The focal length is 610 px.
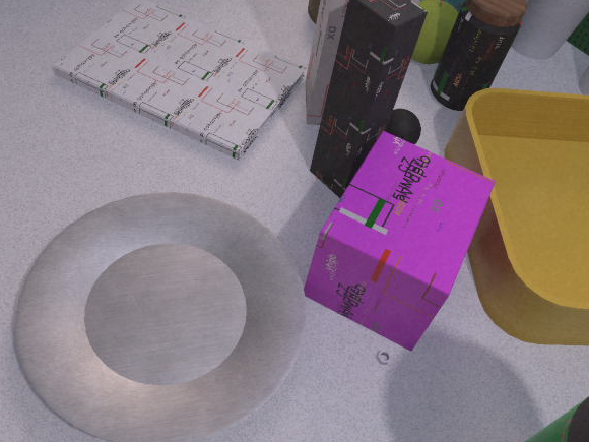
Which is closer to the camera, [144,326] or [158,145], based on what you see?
[144,326]

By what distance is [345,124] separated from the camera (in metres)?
0.509

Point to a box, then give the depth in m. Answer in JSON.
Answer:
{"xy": [365, 80], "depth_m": 0.465}

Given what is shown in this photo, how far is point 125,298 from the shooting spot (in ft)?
1.559

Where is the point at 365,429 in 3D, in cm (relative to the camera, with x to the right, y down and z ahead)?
(5.1, 15.1, 44.3)

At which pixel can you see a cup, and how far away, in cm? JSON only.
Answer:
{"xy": [555, 11], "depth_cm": 68.1}

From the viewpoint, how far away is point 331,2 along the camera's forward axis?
0.510m

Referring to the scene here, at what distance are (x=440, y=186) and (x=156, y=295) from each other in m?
0.238

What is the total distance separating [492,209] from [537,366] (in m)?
0.131

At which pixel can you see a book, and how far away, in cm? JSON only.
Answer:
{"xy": [183, 75], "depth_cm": 62.5}

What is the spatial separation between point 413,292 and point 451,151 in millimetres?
221

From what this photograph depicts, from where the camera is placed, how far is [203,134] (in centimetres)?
58.0

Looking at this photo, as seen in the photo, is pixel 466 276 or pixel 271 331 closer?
pixel 271 331

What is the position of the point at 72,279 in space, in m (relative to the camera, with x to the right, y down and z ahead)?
(-0.173, 0.046, 0.472)

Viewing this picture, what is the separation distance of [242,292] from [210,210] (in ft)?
0.262

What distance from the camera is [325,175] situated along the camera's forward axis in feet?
1.864

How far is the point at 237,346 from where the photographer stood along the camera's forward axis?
0.463 meters

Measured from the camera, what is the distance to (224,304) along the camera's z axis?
19.05 inches

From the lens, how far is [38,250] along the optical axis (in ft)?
1.623
